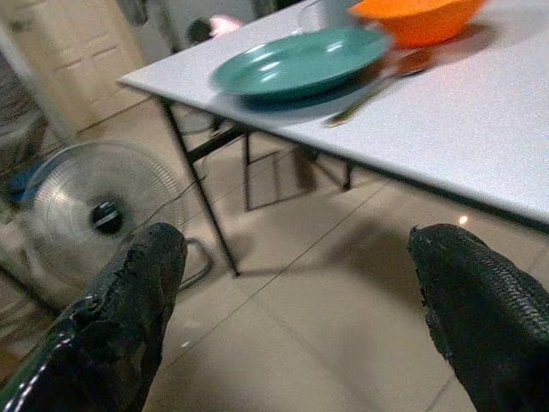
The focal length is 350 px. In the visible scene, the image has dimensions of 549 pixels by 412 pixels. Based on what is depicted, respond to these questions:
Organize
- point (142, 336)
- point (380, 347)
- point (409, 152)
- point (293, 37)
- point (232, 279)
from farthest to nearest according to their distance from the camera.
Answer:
1. point (232, 279)
2. point (380, 347)
3. point (293, 37)
4. point (409, 152)
5. point (142, 336)

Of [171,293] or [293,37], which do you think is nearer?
[171,293]

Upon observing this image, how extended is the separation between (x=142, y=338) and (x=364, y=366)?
0.857 meters

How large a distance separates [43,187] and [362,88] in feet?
2.979

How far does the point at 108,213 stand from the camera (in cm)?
92.9

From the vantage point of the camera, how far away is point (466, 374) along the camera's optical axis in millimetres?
75

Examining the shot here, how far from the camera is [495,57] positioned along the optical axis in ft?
1.148

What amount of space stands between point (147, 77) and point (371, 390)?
2.689 ft

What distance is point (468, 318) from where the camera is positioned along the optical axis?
72 mm

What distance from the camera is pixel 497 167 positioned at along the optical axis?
0.225 metres

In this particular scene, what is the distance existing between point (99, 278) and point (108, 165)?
1010 mm

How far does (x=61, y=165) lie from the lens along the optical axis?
0.940 meters

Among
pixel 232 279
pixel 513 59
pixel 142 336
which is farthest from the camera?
pixel 232 279

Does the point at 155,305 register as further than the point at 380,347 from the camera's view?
No

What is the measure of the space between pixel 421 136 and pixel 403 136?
0.044ft

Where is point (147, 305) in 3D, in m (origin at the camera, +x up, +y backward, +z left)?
(-0.021, -0.071, 0.026)

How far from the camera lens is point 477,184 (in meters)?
0.218

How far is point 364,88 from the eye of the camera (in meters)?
0.365

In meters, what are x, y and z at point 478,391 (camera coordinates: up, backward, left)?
(-0.039, -0.071, -0.042)

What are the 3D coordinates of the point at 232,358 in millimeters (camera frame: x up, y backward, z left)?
(-400, -899, 110)

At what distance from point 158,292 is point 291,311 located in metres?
0.913

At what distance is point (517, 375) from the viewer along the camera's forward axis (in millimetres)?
60

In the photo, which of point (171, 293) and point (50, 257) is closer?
point (171, 293)
